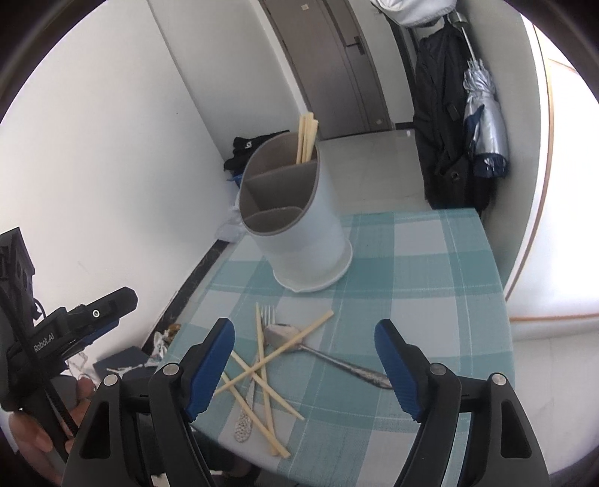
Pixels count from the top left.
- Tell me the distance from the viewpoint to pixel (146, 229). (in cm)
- 88.6 centimetres
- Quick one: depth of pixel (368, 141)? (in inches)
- 76.8 inches
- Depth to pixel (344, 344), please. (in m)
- 0.229 metres
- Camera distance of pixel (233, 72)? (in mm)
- 1258 millimetres
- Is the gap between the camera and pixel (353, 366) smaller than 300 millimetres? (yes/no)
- Yes
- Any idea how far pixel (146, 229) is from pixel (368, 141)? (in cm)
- 198.2 centimetres
